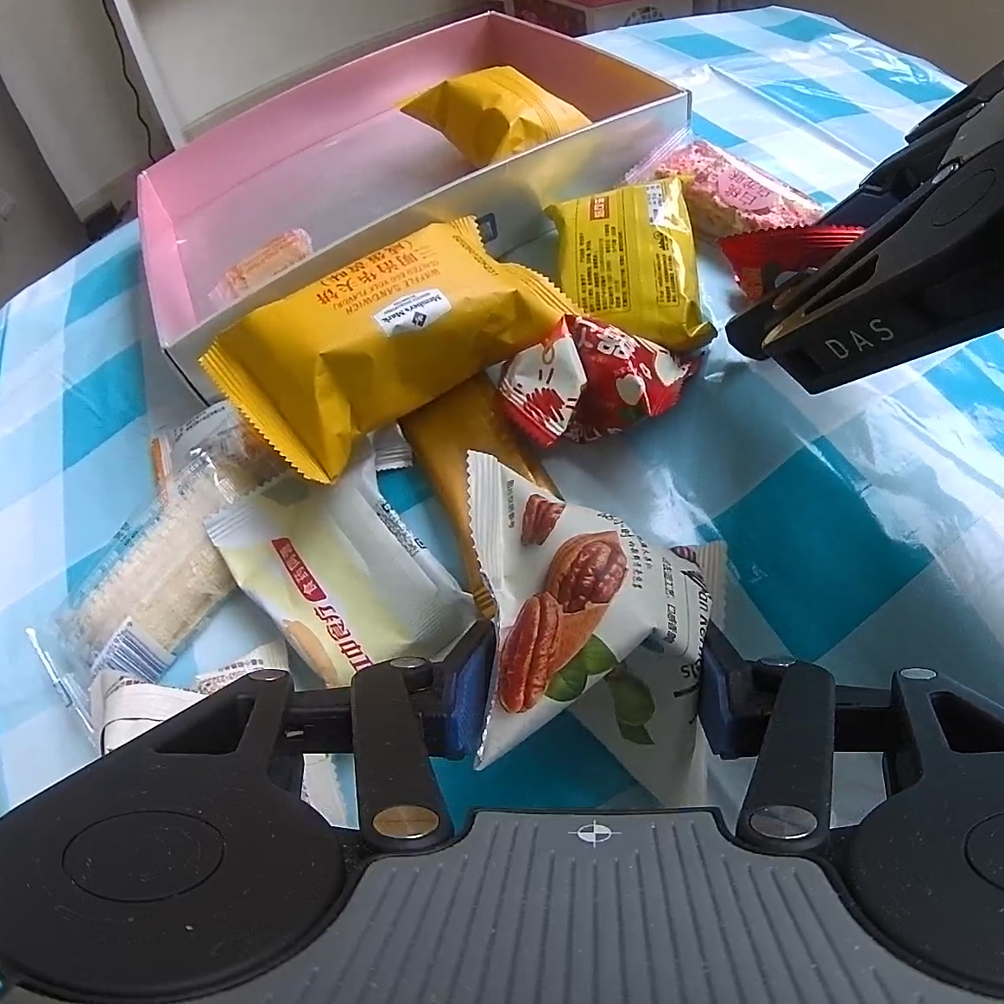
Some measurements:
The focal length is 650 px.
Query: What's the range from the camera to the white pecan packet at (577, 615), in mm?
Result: 122 mm
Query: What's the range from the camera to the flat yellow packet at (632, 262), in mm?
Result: 220 mm
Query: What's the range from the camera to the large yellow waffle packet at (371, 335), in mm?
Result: 173 mm
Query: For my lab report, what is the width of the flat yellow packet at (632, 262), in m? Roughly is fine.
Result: 0.05 m
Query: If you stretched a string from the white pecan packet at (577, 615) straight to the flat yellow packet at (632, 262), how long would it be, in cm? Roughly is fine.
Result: 14 cm
